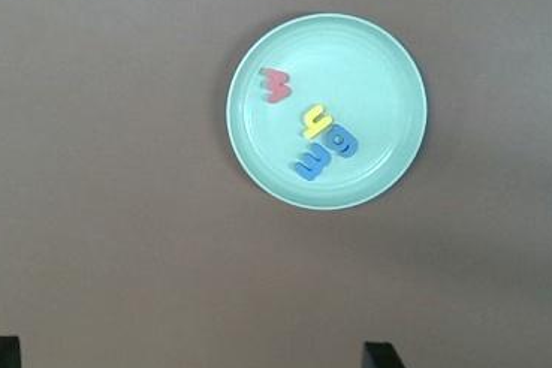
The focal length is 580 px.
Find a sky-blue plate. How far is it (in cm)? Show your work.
Position in the image: (346, 66)
Opposite edges: (228, 111), (425, 111)
Span in the image = 425 - 228 = 197 px
Physical span: about 19.8 cm
Depth = focal length * physical span / span in the image = 580 * 19.8 / 197 = 58.3 cm
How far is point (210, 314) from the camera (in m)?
0.668
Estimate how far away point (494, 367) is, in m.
0.650
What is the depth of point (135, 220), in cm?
65.3
